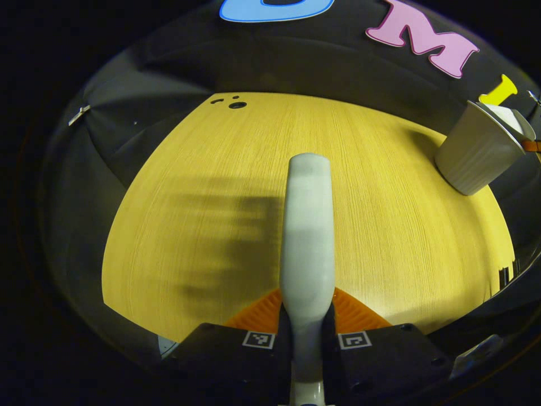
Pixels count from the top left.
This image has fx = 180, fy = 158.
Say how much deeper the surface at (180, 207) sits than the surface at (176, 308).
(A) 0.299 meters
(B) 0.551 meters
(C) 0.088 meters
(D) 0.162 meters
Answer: C
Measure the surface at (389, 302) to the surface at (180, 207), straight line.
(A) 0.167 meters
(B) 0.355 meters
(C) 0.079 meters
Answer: B
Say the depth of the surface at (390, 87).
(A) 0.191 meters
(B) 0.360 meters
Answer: B
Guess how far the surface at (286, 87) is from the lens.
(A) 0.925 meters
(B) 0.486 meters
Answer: B
